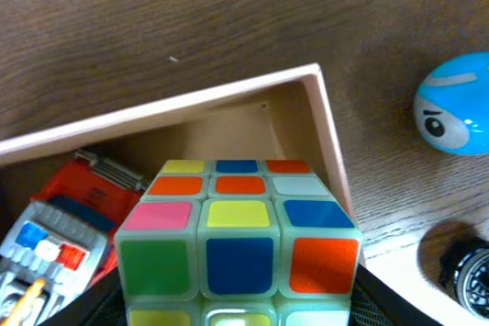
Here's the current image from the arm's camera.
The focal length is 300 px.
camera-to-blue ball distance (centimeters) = 15.9
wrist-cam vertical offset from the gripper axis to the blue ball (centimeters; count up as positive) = 3.1
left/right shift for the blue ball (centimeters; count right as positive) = 12.6
